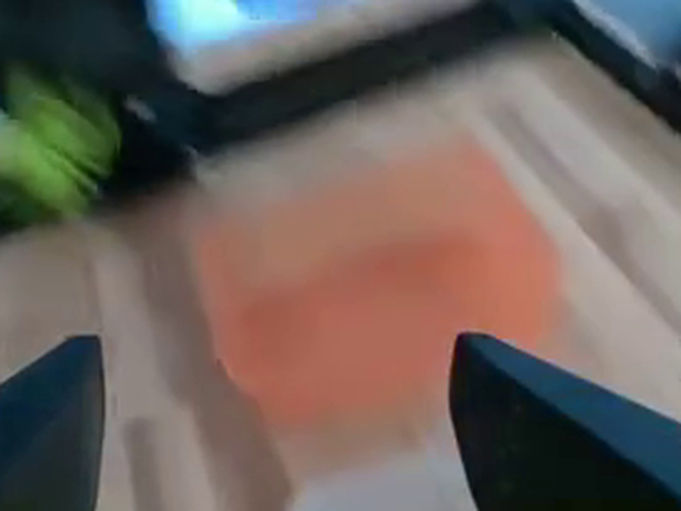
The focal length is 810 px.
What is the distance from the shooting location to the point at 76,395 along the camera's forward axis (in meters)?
0.083

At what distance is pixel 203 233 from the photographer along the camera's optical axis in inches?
21.98

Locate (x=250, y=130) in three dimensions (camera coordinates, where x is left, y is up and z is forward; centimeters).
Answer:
(7.4, 10.1, 65.1)

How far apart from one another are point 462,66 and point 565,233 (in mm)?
205

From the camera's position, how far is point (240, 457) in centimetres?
45.7

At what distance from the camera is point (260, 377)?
19.18 inches

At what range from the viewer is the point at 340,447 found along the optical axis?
453 millimetres

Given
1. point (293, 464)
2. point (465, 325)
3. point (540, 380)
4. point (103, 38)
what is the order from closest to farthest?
1. point (540, 380)
2. point (103, 38)
3. point (293, 464)
4. point (465, 325)

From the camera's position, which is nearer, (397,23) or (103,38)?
(103,38)

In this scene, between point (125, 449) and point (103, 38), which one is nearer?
point (103, 38)

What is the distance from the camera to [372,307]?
0.513 meters

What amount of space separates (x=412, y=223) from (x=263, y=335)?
0.400 ft

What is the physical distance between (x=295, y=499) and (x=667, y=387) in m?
0.202

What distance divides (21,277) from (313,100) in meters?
0.271

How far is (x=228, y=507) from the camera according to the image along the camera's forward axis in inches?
17.21

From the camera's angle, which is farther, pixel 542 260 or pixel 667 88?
pixel 667 88

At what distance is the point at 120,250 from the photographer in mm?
591

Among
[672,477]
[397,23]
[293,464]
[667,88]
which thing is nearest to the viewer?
[672,477]

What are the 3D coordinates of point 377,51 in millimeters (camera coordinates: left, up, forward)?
(-29, 173, 693)

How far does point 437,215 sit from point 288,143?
165mm

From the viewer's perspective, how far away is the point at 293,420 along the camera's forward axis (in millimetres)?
467

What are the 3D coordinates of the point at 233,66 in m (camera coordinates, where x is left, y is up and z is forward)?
(0.098, 0.171, 0.718)

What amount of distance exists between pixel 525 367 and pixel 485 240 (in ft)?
1.463
